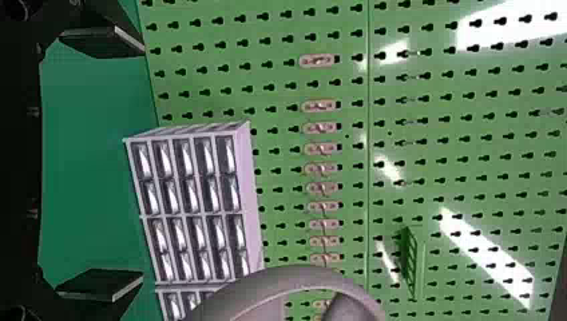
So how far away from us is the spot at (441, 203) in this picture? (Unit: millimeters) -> Around 715 millimeters.
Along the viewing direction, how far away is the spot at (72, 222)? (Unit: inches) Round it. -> Its depth is about 17 inches.
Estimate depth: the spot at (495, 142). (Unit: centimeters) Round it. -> Looks like 67 centimeters.
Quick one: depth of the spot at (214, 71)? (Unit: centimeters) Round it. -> Maybe 65 centimeters.
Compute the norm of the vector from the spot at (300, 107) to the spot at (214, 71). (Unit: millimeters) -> I'd say 210 millimeters.
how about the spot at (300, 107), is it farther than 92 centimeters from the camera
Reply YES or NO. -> NO
